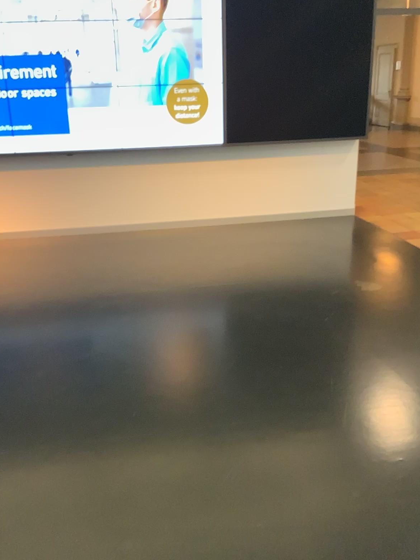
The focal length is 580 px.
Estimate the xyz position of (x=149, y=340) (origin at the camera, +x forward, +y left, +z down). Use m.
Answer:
(3.54, 0.37, 0.37)

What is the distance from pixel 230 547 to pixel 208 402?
36.8 inches

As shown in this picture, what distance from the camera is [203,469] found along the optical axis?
7.77 feet

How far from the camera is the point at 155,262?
4954 mm

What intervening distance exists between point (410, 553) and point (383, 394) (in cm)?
104

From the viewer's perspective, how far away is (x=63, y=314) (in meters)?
3.97

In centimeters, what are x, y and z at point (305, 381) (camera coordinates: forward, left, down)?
(305, -50, 53)

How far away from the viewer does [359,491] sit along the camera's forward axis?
7.35 feet

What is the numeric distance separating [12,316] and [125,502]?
6.97 feet

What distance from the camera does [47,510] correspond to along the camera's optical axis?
216 centimetres

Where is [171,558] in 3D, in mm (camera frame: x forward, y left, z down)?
(1940, 130, 932)

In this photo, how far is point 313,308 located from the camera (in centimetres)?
399

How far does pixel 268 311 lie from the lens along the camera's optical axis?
395 centimetres

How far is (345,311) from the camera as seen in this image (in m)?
3.94

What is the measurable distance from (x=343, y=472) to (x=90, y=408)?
1.23 metres

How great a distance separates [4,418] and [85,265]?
7.70 ft

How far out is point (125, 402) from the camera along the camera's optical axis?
2.86 m
